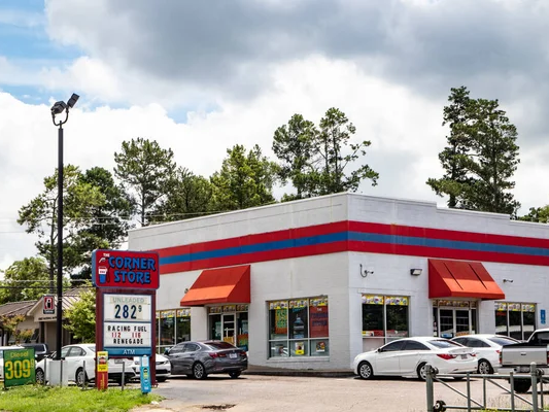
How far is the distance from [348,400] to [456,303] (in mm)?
16664

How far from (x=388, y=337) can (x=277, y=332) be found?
4.79 metres

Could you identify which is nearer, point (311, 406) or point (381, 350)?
point (311, 406)

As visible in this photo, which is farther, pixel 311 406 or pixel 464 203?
pixel 464 203

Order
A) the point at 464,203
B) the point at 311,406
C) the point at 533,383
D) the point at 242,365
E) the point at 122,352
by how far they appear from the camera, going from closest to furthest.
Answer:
1. the point at 533,383
2. the point at 311,406
3. the point at 122,352
4. the point at 242,365
5. the point at 464,203

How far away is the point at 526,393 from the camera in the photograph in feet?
64.3

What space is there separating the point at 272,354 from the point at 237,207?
31770 millimetres

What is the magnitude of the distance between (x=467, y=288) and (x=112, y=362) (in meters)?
15.1

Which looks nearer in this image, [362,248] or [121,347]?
[121,347]

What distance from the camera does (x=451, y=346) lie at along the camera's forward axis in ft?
93.2

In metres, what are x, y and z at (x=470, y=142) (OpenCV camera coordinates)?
(15.65, -5.07, 72.41)

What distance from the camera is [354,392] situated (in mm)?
24191

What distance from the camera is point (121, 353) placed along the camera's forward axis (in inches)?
1054

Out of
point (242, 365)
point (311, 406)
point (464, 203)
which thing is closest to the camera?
point (311, 406)

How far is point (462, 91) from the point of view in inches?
2974

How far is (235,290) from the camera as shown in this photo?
37.9 metres

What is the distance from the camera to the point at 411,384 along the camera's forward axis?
1062 inches

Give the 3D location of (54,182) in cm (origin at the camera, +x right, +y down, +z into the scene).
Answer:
(-1770, -186, 7320)

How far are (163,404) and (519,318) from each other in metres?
22.0

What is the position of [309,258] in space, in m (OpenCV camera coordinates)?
(1.40, 2.08, 36.36)

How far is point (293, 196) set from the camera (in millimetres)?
68924

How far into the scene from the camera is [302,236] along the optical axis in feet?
121

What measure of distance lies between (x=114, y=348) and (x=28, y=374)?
350cm
